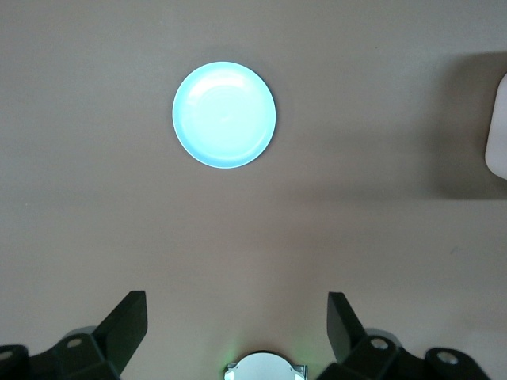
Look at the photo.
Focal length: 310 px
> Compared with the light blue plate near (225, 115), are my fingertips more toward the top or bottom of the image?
bottom
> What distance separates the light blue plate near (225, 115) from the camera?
55.6 centimeters
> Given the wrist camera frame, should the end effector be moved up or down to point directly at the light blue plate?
up
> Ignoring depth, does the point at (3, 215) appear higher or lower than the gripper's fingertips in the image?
higher
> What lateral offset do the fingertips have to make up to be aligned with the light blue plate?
left by 4.6 centimeters
